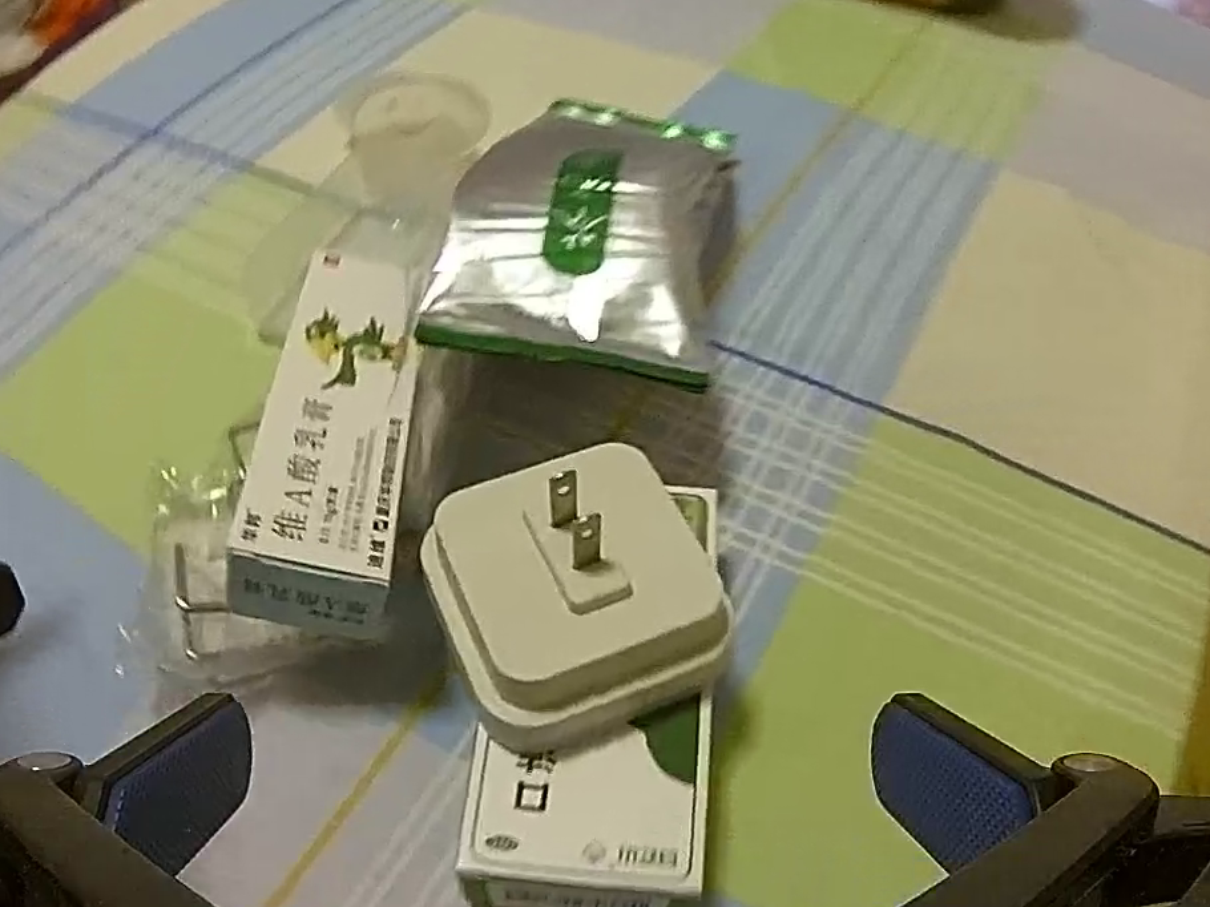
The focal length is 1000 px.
### The location of the white plug adapter near x=571, y=584: how do I move the cardboard box near x=601, y=830 there, using the camera's left/right, up/down and forward/back?
A) left by 7 mm, then down by 56 mm, then forward by 5 mm B) left by 7 mm, then up by 56 mm, then forward by 5 mm
B

### Is the white plug adapter near x=571, y=584 thinner than 100 mm in width?
A) Yes B) No
A

